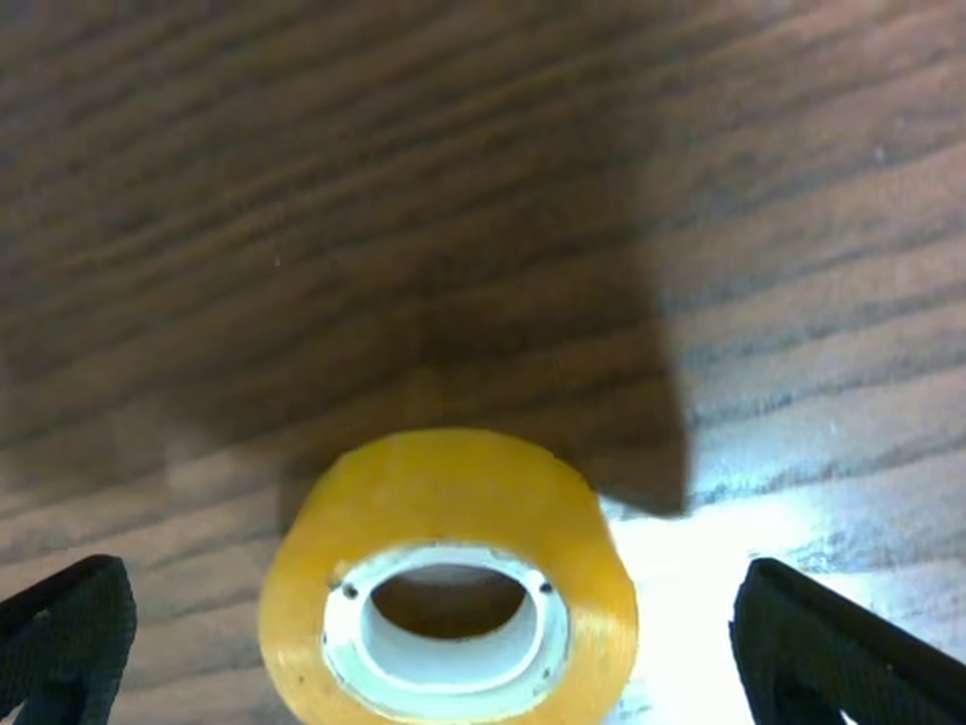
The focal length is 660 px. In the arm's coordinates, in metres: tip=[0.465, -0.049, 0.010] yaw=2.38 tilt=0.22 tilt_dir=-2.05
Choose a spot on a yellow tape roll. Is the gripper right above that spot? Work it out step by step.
Yellow tape roll: at (447, 603)
Spot straight below the gripper: (422, 592)
Error right in the picture ≈ 0.004 m
Error up in the picture ≈ -0.013 m
Picture right, in the arm's axes = (cos(yaw), sin(yaw)) = (cos(2.38), sin(2.38)) = (-0.724, 0.690)
Picture up, in the arm's axes = (-sin(yaw), cos(yaw)) = (-0.690, -0.724)
Move = error right × picture right + error up × picture up = 0.004 × (-0.724, 0.690) + (-0.013) × (-0.690, -0.724) = (0.006, 0.012) m
New position = tip + move = (0.465, -0.049) + (0.006, 0.012) = (0.471, -0.037) m
Distance to move = √(0.006² + 0.012²) = 0.013 m
Lined up (within 0.02 m)? 0.013 < 0.02, so yes
